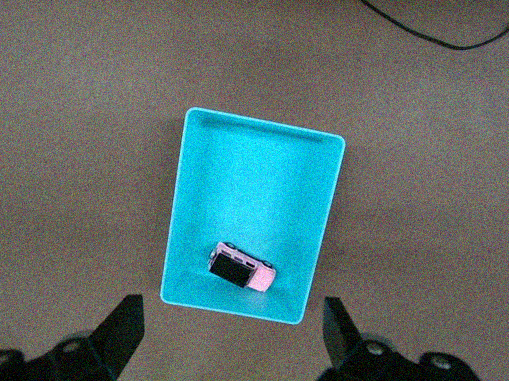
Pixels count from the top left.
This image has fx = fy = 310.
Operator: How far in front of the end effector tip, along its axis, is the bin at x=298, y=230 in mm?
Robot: 397
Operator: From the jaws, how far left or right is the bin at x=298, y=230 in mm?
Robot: right by 92
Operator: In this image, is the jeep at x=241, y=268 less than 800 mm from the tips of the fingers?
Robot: Yes
